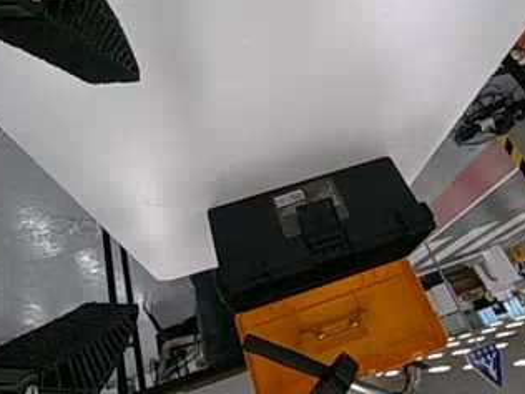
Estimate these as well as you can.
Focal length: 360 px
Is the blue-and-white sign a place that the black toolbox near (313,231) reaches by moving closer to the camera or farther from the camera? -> Farther
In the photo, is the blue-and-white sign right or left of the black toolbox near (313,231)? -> Right
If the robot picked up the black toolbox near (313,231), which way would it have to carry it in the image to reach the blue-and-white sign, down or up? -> Down
